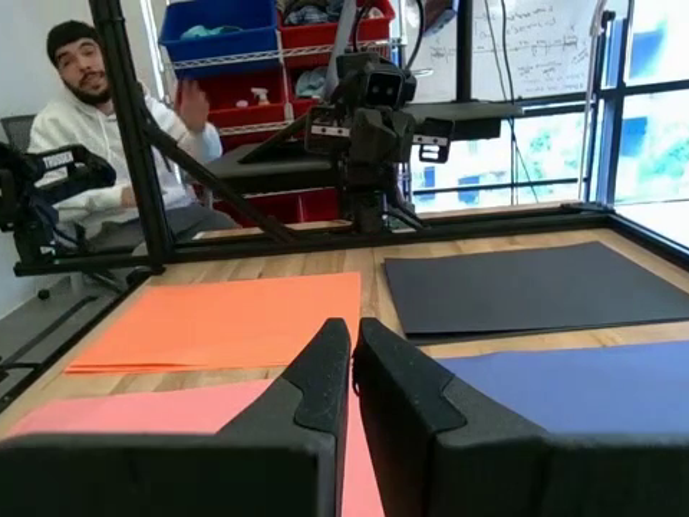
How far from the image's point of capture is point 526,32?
10.299ft

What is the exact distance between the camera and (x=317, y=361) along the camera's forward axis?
0.262 ft

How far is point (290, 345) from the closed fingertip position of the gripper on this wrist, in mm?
380

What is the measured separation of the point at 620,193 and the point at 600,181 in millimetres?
223

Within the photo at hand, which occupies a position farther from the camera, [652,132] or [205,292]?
[652,132]

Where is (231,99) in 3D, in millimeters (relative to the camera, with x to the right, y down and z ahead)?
(-573, -803, 2323)

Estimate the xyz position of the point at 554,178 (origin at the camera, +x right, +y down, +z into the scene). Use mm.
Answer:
(1559, -594, 3593)

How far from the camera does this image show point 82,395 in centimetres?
41.9

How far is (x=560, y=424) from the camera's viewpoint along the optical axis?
0.347m

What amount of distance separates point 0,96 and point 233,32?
5.096ft

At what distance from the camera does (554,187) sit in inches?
141.58

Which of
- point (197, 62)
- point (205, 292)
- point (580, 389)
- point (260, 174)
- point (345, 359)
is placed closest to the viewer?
point (345, 359)

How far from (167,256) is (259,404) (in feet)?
2.447

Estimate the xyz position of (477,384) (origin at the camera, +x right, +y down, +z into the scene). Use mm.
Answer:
(110, 105, 396)

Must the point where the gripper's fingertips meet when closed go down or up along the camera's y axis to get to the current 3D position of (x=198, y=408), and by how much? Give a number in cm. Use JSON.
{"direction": "down", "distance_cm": 10.9}

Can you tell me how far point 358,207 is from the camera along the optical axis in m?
0.762

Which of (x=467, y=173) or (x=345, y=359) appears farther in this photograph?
(x=467, y=173)

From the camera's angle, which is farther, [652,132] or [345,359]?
[652,132]

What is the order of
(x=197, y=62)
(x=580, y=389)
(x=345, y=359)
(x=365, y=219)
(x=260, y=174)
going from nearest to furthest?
1. (x=345, y=359)
2. (x=580, y=389)
3. (x=365, y=219)
4. (x=260, y=174)
5. (x=197, y=62)

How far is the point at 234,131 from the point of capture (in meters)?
2.190

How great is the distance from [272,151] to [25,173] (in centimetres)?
56.3

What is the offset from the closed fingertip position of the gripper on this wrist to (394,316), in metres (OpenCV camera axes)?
(0.052, 0.045, 0.414)

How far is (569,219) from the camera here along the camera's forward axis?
0.756m

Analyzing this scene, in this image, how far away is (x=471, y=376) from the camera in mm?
407

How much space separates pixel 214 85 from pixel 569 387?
90.12 inches

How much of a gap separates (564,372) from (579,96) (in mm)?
3476

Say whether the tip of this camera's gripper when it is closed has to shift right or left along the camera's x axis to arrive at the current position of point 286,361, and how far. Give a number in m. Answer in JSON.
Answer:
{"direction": "left", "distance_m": 0.059}
